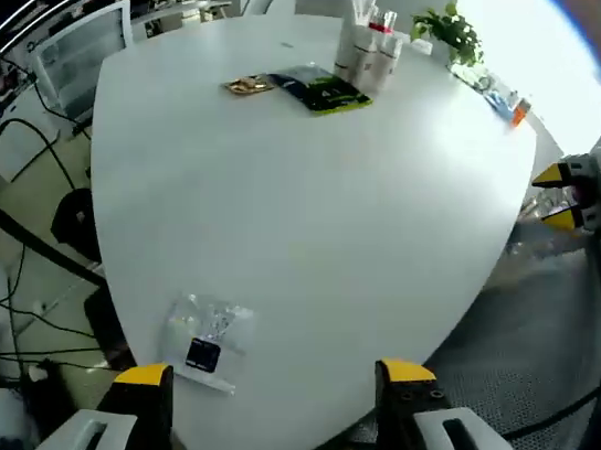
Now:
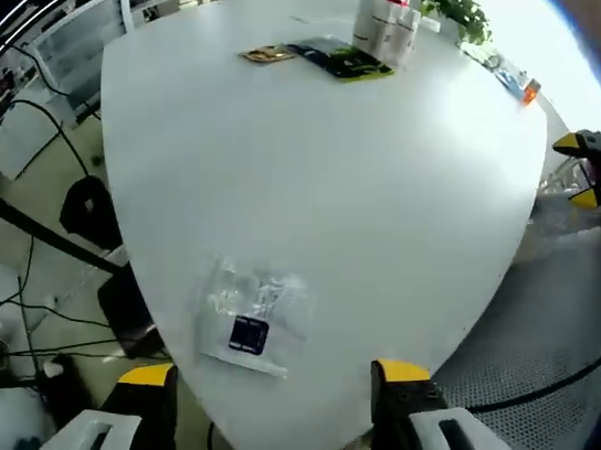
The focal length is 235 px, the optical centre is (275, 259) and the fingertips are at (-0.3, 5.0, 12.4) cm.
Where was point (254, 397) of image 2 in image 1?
[208, 410]
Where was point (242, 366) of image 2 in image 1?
[197, 382]
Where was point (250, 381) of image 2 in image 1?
[205, 395]
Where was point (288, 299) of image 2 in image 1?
[237, 326]
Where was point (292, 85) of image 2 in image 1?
[269, 118]
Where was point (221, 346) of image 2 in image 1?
[179, 363]
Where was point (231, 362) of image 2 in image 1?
[187, 377]
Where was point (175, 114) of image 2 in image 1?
[157, 143]
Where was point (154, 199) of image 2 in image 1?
[132, 226]
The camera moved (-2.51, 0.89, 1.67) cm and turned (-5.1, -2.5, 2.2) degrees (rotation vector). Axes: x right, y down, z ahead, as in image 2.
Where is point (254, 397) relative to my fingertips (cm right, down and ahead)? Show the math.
In image 1: (208, 410)
Lens distortion: too large to triangulate
Depth ≈ 13.3 cm
Right of the camera ≈ -1.3 cm
Down from the camera ≈ 9.0 cm
Offset = (right, down, depth) - fingertips = (-1.3, 9.0, 13.3) - (-0.3, 5.0, 12.4) = (-1.0, 4.0, 0.9) cm
Would the fingertips close on that exact spot? no
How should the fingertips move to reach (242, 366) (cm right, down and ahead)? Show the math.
In image 1: (197, 382)
Lens distortion: too large to triangulate
Depth ≈ 13.8 cm
Right of the camera ≈ -2.1 cm
Down from the camera ≈ 6.9 cm
Offset = (right, down, depth) - fingertips = (-2.1, 6.9, 13.8) - (-0.3, 5.0, 12.4) = (-1.8, 1.9, 1.4) cm
Would the fingertips close on that exact spot? no
